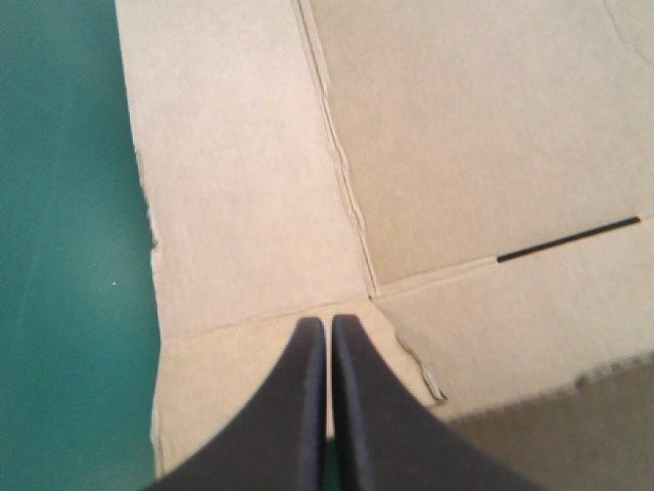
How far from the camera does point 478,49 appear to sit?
297 mm

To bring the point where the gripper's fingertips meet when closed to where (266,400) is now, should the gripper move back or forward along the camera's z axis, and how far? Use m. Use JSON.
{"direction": "back", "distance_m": 0.039}

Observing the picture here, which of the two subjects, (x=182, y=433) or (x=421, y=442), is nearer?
(x=421, y=442)

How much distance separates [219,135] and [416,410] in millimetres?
239

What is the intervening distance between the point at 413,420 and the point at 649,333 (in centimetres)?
19.1

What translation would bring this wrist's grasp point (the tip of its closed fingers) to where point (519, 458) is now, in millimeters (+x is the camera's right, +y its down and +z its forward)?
(76, 62, 81)

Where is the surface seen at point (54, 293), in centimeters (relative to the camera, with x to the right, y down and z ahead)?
(-13.8, 3.8, 26.3)

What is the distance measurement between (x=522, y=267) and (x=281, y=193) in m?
0.125

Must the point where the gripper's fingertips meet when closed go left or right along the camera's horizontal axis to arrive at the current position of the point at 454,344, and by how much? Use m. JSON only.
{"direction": "right", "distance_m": 0.056}

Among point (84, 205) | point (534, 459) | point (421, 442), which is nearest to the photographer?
point (421, 442)

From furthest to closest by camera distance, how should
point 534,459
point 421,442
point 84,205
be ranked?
point 84,205
point 534,459
point 421,442

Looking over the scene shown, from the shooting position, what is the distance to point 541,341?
221mm

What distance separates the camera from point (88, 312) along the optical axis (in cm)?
25.5

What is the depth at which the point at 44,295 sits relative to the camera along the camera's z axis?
0.264 meters

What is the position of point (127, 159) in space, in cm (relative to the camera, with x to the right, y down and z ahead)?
(-11.4, -3.6, 29.7)

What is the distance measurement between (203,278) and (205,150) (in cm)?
7.7

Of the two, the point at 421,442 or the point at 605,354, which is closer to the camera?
the point at 421,442

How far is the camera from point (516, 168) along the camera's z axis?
26.0 cm

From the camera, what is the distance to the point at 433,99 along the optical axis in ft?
0.936

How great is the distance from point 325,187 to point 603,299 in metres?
0.140

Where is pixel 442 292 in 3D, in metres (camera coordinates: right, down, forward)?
(0.056, 0.033, 0.236)

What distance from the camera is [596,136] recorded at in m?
0.262

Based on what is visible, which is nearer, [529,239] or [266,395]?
[266,395]

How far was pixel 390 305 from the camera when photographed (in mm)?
236

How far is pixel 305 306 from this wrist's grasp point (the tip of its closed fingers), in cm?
12.1

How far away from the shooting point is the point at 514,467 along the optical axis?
19.9cm

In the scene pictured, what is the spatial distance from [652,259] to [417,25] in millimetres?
183
